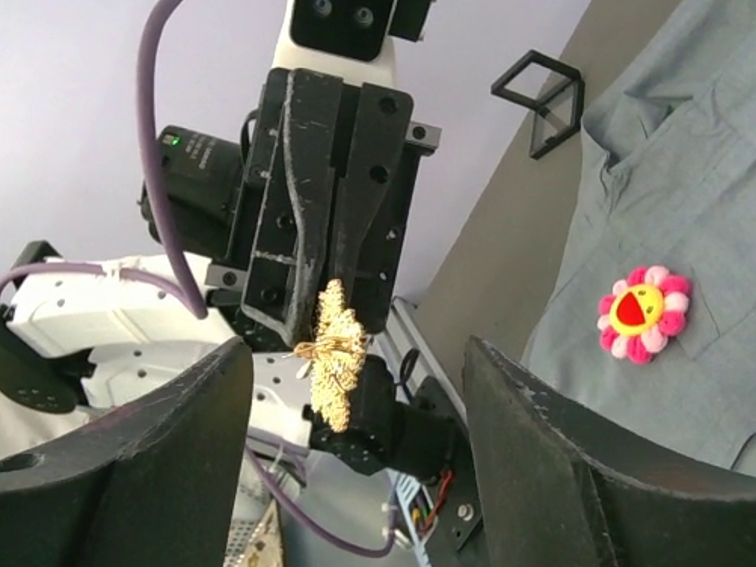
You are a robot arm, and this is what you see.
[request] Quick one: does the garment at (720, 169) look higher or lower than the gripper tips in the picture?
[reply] higher
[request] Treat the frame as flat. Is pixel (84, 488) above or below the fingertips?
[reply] below
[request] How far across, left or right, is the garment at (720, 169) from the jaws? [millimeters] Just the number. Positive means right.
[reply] +248
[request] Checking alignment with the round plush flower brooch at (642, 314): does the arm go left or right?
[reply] right
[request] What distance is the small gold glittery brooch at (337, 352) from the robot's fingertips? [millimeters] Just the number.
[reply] 6
